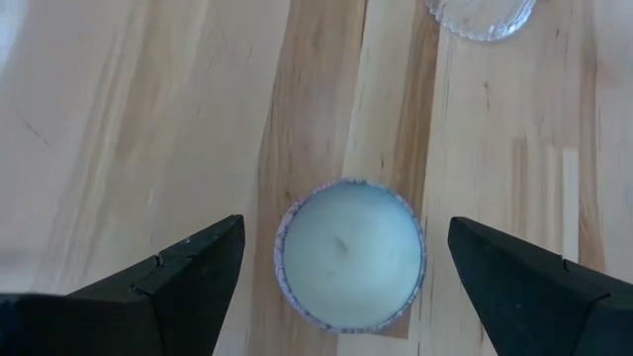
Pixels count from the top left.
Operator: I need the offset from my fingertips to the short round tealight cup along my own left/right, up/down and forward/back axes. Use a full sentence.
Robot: In the end effector's own frame, reaching the short round tealight cup takes a move of 2 mm right, 18 mm down and 18 mm forward.
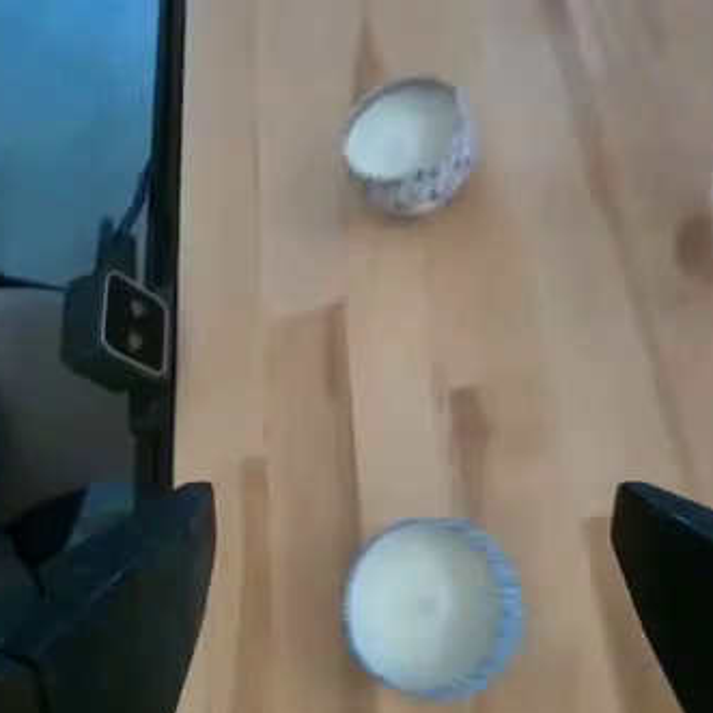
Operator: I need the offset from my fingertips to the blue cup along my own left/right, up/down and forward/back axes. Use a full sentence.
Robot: In the end effector's own frame, reaching the blue cup takes a move of 13 mm right, 101 mm down and 105 mm forward.
